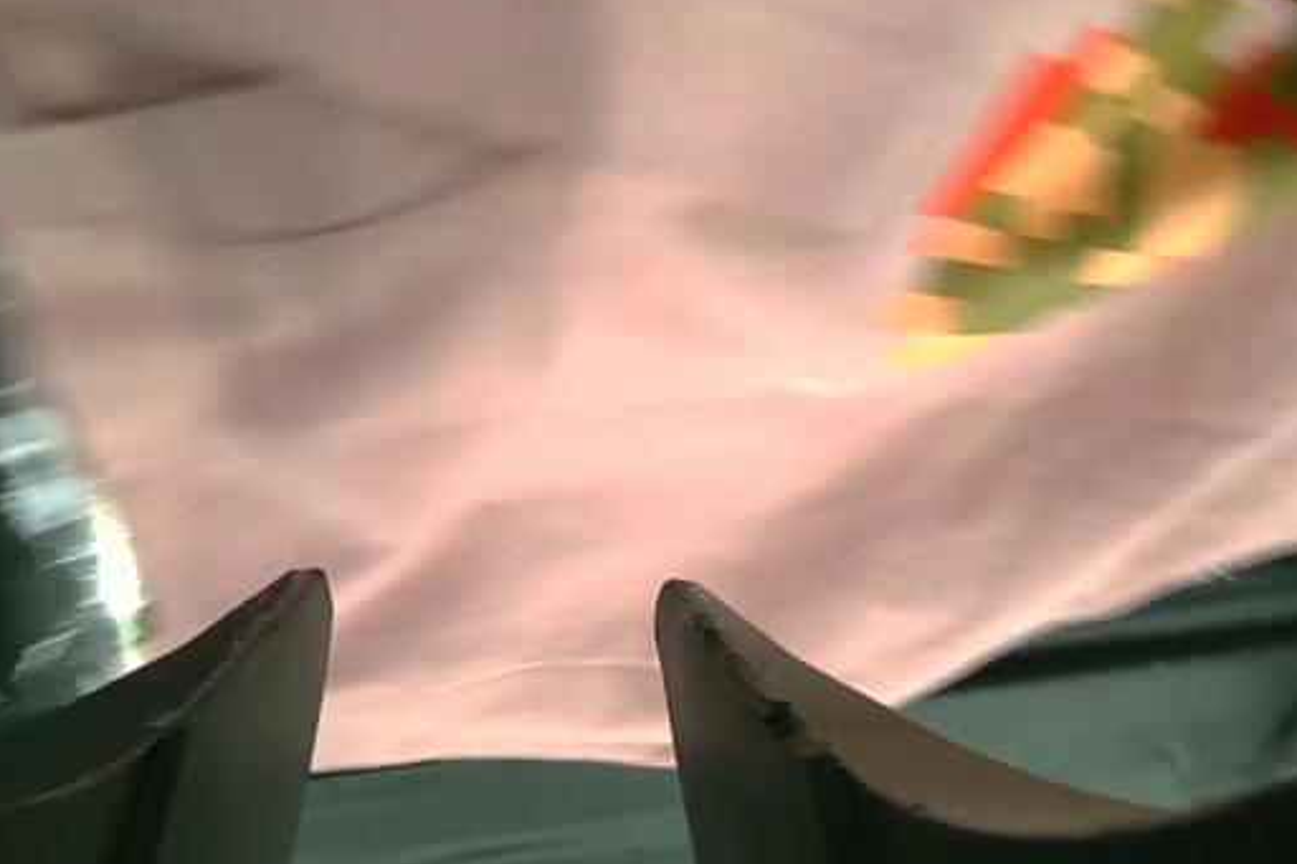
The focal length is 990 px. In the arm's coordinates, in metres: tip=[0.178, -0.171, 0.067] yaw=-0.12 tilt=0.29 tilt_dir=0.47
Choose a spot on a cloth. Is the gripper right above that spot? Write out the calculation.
Cloth: at (477, 317)
Going straight down, the gripper lands at: (423, 370)
Offset right in the picture ≈ 0.011 m
Offset up in the picture ≈ 0.010 m
Picture right, in the arm's axes = (cos(yaw), sin(yaw)) = (cos(-0.12), sin(-0.12)) = (0.993, -0.120)
Picture up, in the arm's axes = (-sin(yaw), cos(yaw)) = (0.120, 0.993)
Move = offset right × picture right + offset up × picture up = 0.011 × (0.993, -0.120) + 0.010 × (0.120, 0.993) = (0.012, 0.009) m
New position = tip + move = (0.178, -0.171) + (0.012, 0.009) = (0.190, -0.162) m
Length of the move = √(0.012² + 0.009²) = 0.015 m
Lined up (within 0.02 m)? 0.015 < 0.02, so yes
